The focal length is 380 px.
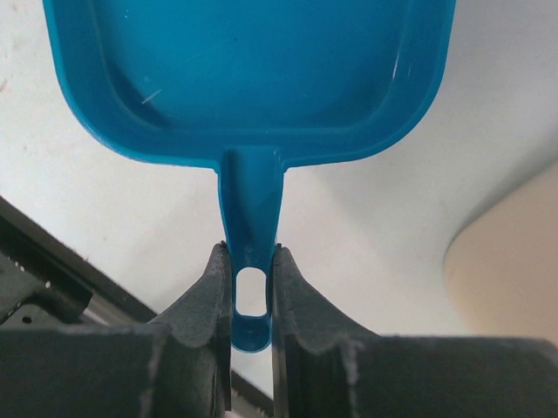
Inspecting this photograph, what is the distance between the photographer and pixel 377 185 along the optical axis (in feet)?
0.860

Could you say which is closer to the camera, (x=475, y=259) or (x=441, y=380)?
(x=441, y=380)

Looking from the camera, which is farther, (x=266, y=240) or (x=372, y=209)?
(x=372, y=209)

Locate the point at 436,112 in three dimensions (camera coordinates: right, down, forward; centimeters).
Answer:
(10.2, -6.3, 24.9)

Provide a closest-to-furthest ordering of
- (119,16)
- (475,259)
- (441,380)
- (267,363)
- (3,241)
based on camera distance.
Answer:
(441,380)
(119,16)
(3,241)
(475,259)
(267,363)

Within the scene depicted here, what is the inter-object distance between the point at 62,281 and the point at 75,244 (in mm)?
33

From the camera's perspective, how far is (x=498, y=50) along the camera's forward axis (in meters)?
0.240

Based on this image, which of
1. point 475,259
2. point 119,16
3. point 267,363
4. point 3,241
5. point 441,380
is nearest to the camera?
point 441,380

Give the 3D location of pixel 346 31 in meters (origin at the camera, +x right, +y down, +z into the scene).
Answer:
(0.022, -0.057, 0.122)

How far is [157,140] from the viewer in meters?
0.121

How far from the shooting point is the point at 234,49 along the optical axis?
0.400ft

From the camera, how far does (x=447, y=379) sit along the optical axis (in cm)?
3.3

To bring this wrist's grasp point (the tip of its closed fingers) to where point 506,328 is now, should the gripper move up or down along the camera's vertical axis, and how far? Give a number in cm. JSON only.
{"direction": "down", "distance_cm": 5.6}

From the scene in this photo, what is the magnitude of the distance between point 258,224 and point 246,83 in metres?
0.047

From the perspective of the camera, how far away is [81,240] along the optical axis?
243 mm

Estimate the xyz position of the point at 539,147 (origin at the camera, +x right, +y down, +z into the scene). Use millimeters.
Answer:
(182, -43, 271)

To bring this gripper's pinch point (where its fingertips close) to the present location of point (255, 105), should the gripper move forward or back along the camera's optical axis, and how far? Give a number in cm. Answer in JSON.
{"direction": "back", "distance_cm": 2.2}

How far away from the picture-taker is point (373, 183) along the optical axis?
26.1cm

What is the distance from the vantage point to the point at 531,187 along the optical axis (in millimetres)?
269

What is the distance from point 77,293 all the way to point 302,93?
224 mm

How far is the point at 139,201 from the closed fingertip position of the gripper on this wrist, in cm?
12.4

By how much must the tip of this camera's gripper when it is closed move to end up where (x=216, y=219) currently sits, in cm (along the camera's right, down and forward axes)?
(-3.3, -1.0, 10.4)

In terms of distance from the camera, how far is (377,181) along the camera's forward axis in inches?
10.28

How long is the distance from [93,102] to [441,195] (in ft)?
0.775

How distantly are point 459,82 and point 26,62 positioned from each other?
258mm

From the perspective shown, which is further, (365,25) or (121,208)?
(121,208)

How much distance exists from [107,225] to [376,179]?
7.20 inches
